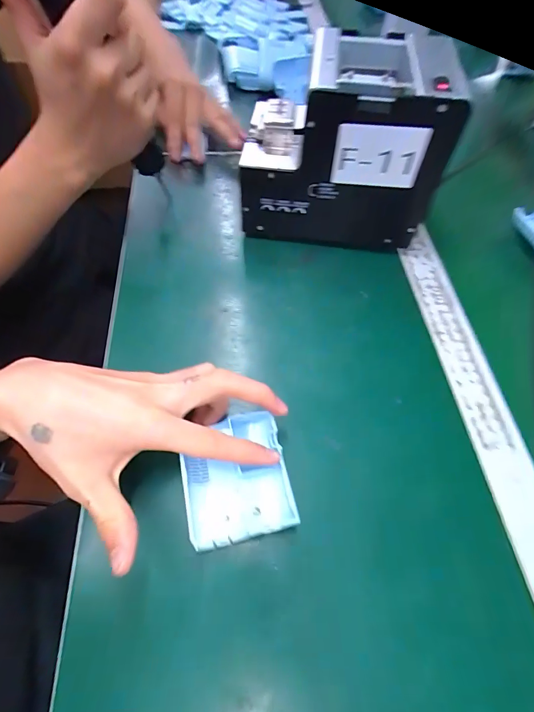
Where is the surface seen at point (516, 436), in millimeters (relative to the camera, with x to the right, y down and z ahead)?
(204, 66, 291)

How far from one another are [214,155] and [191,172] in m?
0.06

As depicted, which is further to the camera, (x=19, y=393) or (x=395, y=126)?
(x=395, y=126)

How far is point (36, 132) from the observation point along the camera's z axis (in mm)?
300

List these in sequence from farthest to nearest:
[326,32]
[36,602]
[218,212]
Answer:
[218,212] > [326,32] > [36,602]

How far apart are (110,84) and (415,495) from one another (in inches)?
15.43

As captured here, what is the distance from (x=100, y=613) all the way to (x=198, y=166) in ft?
1.50

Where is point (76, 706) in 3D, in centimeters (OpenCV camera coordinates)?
(-11.7, 21.6, 21.9)

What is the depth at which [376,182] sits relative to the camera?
0.32m

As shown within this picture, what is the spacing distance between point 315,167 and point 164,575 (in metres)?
0.34

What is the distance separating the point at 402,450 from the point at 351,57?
33.7 centimetres

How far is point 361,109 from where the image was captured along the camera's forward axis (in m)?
0.28

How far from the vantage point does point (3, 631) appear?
227 millimetres

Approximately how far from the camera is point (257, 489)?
250 millimetres

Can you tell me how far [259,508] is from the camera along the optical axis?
0.807 feet

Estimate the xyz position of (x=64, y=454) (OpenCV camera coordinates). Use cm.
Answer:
(-11.9, 5.7, 20.9)

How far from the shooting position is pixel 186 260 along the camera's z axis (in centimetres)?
40.2

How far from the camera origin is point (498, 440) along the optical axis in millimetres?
287

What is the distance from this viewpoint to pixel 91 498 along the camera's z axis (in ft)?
0.68

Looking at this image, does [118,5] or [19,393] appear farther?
[118,5]

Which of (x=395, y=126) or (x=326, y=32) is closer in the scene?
(x=395, y=126)

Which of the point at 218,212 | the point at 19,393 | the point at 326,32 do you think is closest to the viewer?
the point at 19,393

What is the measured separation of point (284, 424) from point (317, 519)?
0.08 metres
